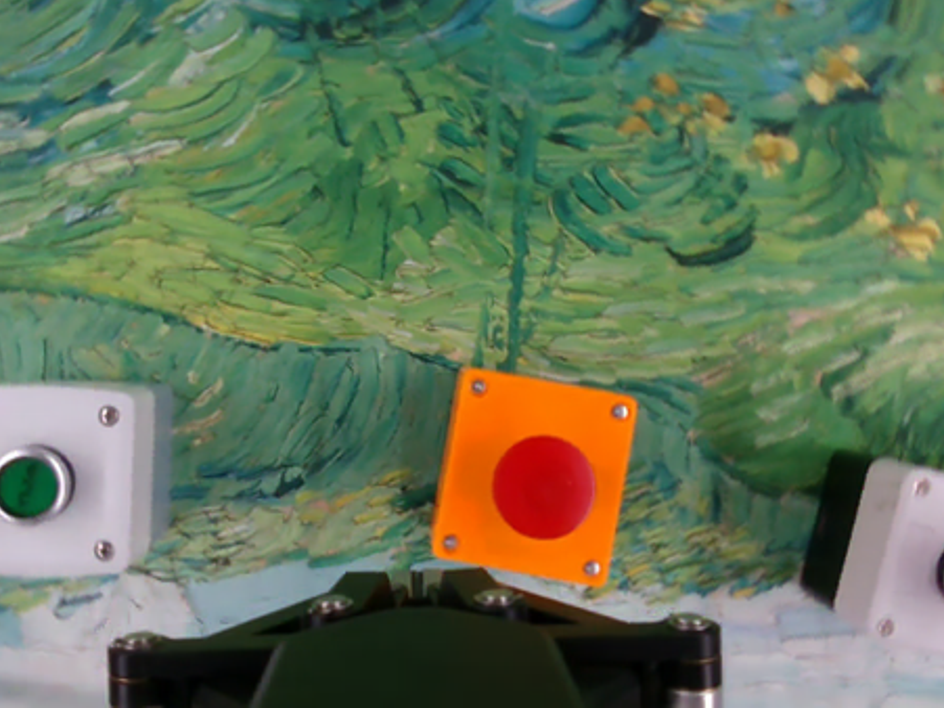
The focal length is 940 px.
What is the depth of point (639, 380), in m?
0.449
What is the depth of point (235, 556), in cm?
44.4
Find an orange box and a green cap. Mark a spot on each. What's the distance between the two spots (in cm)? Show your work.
Orange box: pixel (538, 482), depth ≈ 36.2 cm
Green cap: pixel (32, 487), depth ≈ 36.0 cm
Gap in the image plane ≈ 19.3 cm
Depth gap = 36.2 - 36.0 = 0.2 cm
Distance = √(gap in the image plane² + depth gap²) = √(19.3² + 0.2²) = 19.3 cm
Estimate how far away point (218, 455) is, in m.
0.443
